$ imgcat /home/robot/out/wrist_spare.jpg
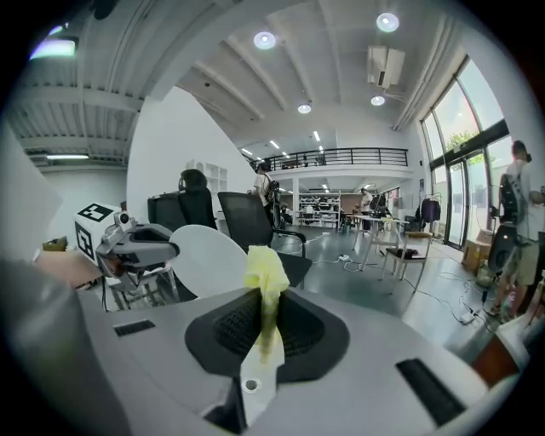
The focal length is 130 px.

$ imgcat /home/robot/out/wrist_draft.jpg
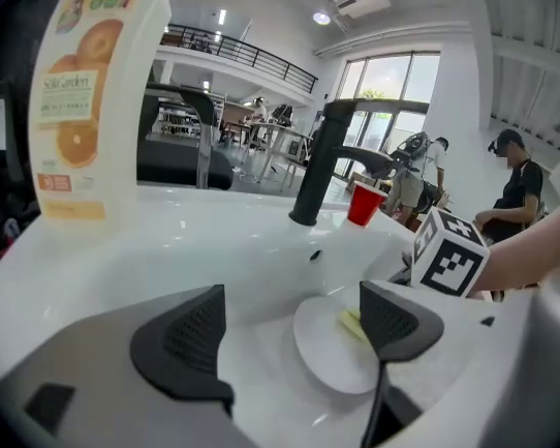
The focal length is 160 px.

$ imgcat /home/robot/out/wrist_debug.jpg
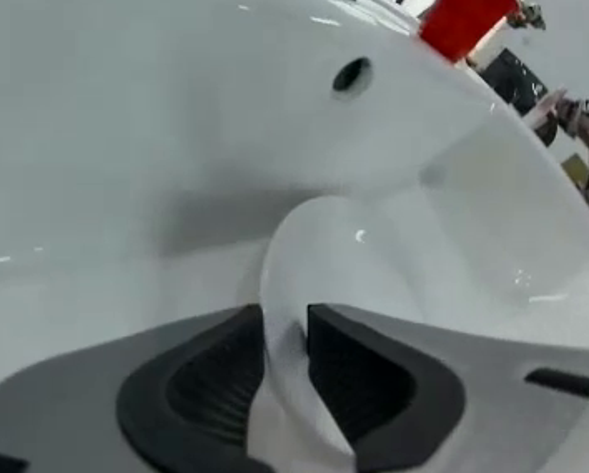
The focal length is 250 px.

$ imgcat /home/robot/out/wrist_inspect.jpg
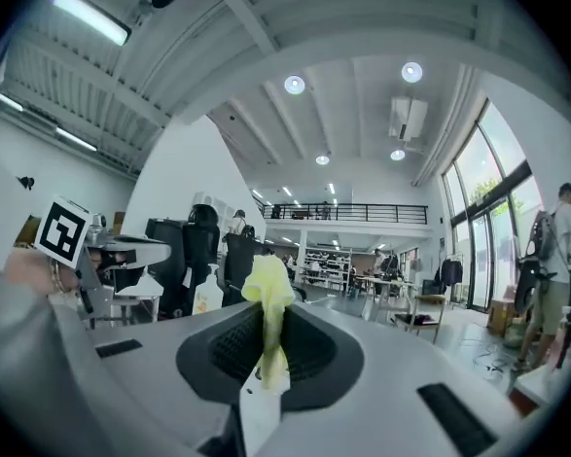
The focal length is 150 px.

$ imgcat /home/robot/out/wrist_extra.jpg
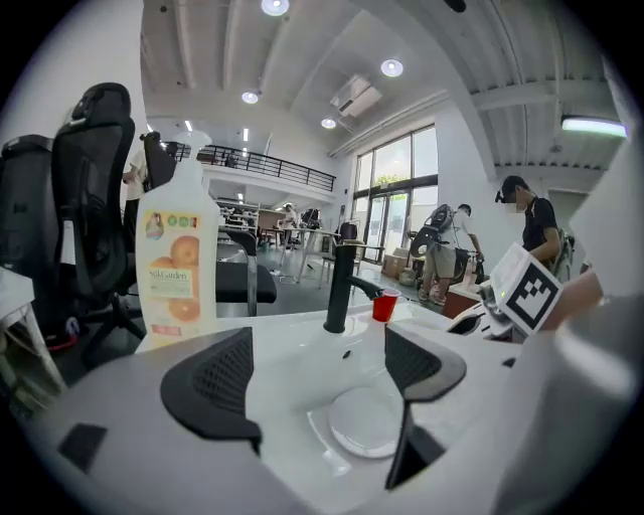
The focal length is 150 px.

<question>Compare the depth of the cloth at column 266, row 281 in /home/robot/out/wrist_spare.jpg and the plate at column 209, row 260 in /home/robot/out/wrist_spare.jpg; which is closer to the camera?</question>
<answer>The cloth, it seems.</answer>
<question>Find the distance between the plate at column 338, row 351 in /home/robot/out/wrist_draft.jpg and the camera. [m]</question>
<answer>That's 0.19 m.</answer>
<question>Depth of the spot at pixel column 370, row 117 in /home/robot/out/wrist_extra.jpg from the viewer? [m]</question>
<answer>4.22 m or so.</answer>
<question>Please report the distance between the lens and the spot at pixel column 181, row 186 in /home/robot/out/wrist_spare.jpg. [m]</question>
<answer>0.87 m from the camera.</answer>
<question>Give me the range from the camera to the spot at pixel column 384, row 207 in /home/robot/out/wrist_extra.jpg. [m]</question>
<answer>4.71 m or so.</answer>
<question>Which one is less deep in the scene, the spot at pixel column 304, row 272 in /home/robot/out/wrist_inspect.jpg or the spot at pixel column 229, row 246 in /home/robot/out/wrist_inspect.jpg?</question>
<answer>That's the spot at pixel column 229, row 246 in /home/robot/out/wrist_inspect.jpg.</answer>
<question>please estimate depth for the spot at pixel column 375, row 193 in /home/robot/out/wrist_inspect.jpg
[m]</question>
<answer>Maybe 5.65 m.</answer>
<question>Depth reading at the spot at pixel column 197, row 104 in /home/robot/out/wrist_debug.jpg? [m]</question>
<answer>That's 0.08 m.</answer>
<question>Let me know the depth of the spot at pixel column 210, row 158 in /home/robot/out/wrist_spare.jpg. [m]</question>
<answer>It's 2.63 m away.</answer>
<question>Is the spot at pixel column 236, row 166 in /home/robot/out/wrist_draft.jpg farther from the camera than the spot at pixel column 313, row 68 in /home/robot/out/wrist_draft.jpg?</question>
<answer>no</answer>
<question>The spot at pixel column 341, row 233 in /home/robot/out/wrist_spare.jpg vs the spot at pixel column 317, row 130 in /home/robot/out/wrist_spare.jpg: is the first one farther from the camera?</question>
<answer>no</answer>
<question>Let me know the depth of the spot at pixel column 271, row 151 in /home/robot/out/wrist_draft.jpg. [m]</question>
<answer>Somewhere near 1.81 m.</answer>
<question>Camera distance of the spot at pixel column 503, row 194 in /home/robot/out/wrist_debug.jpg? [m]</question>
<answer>Somewhere near 0.23 m.</answer>
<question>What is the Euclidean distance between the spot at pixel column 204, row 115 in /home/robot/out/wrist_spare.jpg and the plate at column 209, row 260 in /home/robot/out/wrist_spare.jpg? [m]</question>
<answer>Around 3.64 m, point to point.</answer>
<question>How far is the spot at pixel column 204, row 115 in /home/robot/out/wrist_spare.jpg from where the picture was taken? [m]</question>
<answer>Its depth is about 2.27 m.</answer>
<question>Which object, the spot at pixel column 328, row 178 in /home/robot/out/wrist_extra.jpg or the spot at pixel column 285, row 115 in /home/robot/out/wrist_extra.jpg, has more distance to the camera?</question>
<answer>The spot at pixel column 328, row 178 in /home/robot/out/wrist_extra.jpg is further away.</answer>
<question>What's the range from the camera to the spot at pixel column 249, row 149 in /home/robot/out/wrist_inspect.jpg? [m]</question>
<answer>It's roughly 6.04 m from the lens.</answer>
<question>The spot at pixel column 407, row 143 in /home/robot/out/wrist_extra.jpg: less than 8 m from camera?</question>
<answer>yes</answer>
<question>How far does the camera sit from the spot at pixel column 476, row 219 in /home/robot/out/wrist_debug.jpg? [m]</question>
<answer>I'd estimate 0.24 m.</answer>
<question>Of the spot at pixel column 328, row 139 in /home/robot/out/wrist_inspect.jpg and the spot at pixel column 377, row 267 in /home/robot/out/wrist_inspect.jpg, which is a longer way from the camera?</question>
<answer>My answer is the spot at pixel column 328, row 139 in /home/robot/out/wrist_inspect.jpg.</answer>
